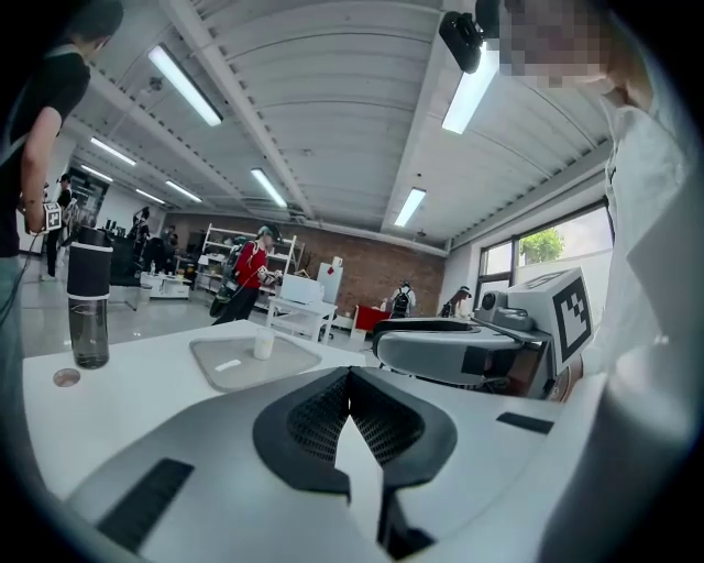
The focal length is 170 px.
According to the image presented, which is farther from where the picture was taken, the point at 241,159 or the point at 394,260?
the point at 394,260

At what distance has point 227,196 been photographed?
3.639 metres

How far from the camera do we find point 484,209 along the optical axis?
92.64 inches

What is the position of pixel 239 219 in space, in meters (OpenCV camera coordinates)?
(-3.614, -2.057, 4.544)

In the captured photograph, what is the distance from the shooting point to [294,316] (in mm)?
1906

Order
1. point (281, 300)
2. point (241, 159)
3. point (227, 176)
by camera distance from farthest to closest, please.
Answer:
point (227, 176), point (241, 159), point (281, 300)

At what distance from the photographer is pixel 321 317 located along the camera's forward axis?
1.571m

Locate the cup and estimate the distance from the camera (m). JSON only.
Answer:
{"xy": [264, 344], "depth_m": 0.442}

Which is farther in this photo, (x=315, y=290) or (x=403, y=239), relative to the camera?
(x=403, y=239)

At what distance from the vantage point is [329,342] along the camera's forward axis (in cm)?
309.0

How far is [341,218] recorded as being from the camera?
430.6 cm

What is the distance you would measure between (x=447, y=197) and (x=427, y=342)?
3198 mm

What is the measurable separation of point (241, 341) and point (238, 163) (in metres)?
3.750

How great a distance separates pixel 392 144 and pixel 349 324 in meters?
3.836

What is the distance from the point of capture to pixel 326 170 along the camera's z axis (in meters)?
2.549

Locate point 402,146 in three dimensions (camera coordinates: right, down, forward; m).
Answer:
(0.639, -1.760, 1.738)

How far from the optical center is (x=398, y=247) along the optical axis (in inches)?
170.19

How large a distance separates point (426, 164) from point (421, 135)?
1.588 feet
